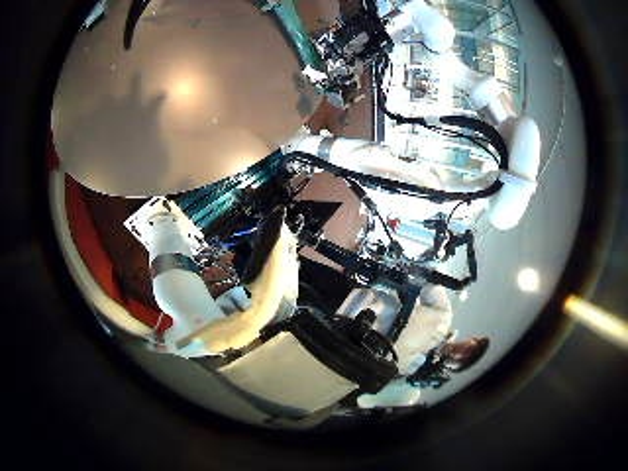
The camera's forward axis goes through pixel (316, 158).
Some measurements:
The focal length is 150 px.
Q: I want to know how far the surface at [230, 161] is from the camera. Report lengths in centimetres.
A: Roughly 26.6 centimetres from the viewpoint.
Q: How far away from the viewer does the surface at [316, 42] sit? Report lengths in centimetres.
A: The surface at [316, 42] sits about 33.3 centimetres away.
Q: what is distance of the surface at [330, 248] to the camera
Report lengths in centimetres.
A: Somewhere near 67.5 centimetres.
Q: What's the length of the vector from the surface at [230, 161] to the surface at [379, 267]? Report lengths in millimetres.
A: About 689 millimetres.
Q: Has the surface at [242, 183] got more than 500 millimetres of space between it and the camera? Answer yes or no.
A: No
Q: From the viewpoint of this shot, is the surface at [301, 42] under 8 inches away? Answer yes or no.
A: No
